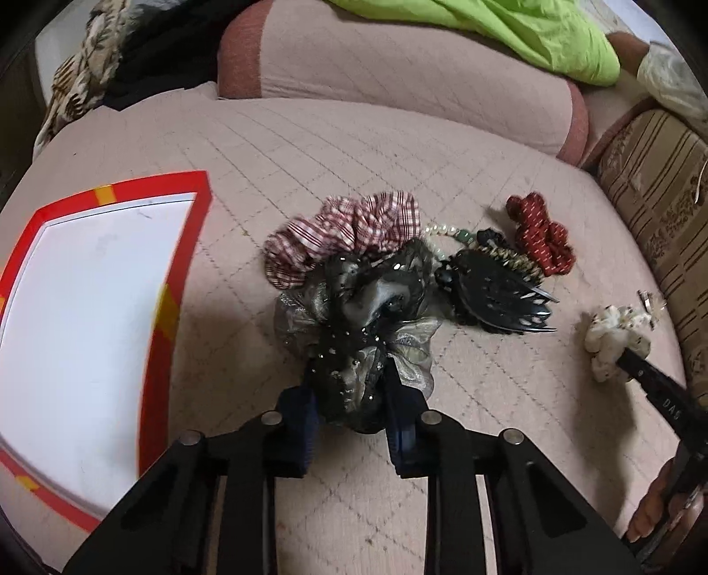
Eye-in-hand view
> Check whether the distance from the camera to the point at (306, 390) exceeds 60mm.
Yes.
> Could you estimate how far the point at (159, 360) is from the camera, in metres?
0.117
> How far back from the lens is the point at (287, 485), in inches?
4.5
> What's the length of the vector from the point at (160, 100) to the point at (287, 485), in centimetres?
58.7
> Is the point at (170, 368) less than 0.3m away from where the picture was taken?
Yes.
